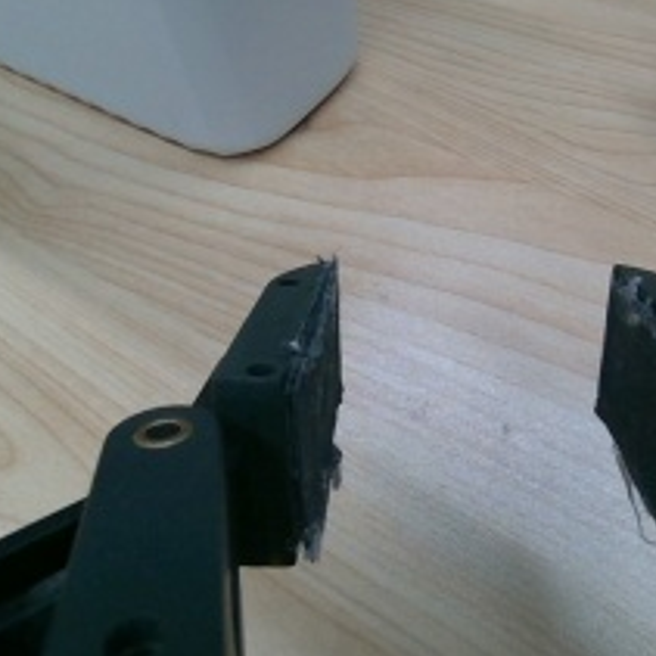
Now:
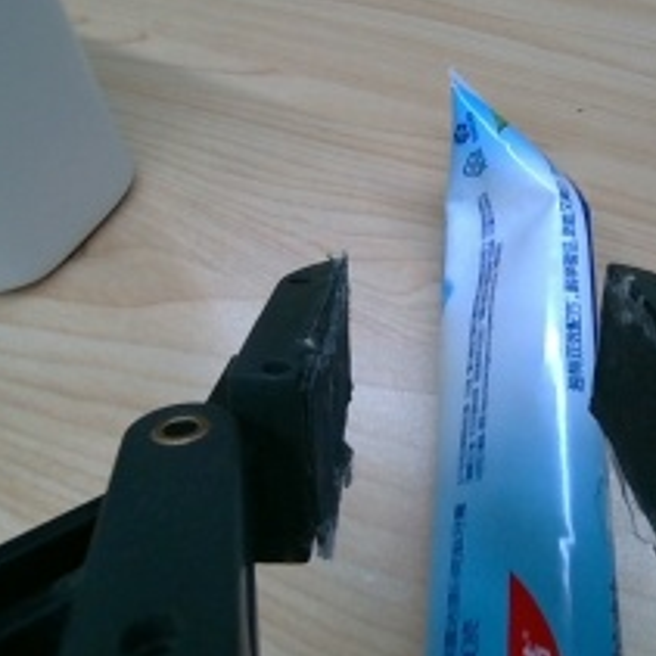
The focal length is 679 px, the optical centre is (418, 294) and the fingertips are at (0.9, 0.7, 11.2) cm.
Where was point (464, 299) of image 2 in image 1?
out of view
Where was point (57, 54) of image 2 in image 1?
out of view
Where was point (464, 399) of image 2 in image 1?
out of view
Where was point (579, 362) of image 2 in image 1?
out of view
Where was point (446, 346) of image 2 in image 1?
out of view
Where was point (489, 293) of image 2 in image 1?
out of view
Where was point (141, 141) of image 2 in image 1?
[356, 28]
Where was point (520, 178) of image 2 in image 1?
out of view
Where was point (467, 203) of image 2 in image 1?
out of view
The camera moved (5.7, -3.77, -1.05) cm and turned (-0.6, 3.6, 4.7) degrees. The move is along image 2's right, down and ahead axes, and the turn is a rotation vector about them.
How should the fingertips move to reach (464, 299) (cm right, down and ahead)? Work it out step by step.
Match in image 1: out of view, so can't triangulate
Estimated depth ≈ 17.4 cm
Right of the camera = (x - centre x) · depth / focal length = (464 - 418) · 17.4 / 679 = 1.2 cm
Down from the camera = (y - centre y) · depth / focal length = (299 - 294) · 17.4 / 679 = 0.1 cm
From the fingertips = (right, down, depth) - fingertips = (1.2, 0.1, 17.4) - (0.9, 0.7, 11.2) = (0.3, -0.6, 6.2) cm
Would the fingertips close on that exact spot? no
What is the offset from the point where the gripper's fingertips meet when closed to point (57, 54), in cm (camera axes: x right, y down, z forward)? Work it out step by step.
Match in image 1: out of view, so can't triangulate
Estimated depth ≈ 18.5 cm
Right of the camera = (x - centre x) · depth / focal length = (57 - 418) · 18.5 / 679 = -9.8 cm
Down from the camera = (y - centre y) · depth / focal length = (54 - 294) · 18.5 / 679 = -6.5 cm
From the fingertips = (right, down, depth) - fingertips = (-9.8, -6.5, 18.5) - (0.9, 0.7, 11.2) = (-10.7, -7.2, 7.3) cm
Would the fingertips close on that exact spot? no
